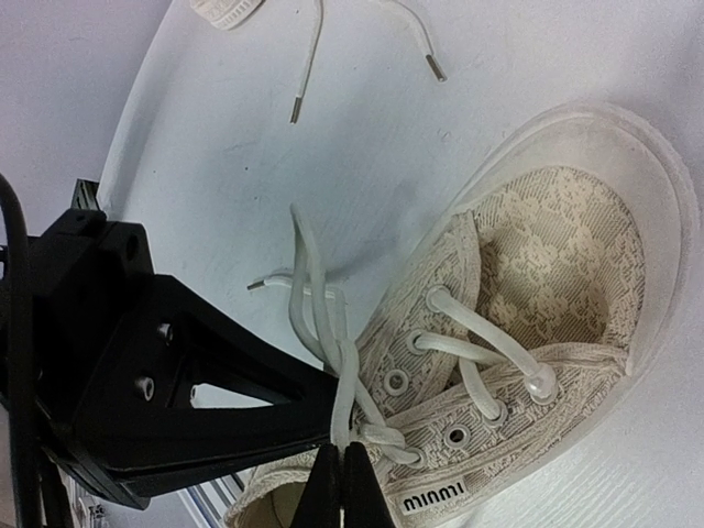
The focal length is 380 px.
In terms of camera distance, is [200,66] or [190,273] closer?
[190,273]

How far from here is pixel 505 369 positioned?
105 millimetres

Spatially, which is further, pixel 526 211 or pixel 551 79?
pixel 551 79

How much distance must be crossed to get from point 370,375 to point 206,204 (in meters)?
0.23

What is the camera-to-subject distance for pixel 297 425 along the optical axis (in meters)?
0.11

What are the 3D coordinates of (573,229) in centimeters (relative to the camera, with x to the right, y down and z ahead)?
(7.0, -1.1, 10.1)

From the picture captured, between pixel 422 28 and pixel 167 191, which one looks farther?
pixel 167 191

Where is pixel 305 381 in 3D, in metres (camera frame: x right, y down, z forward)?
(-0.013, 0.038, 0.119)

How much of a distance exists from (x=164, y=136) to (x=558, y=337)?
1.328 ft

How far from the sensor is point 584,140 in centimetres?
9.1

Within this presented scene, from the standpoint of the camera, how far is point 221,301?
0.28 meters

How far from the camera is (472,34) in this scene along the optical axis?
16.4 cm

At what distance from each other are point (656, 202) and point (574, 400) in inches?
2.45

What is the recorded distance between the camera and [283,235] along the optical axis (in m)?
0.24

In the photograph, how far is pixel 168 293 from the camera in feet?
0.40

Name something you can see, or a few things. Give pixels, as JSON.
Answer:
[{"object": "lace strands", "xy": [343, 380]}]

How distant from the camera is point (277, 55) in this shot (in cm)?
25.6
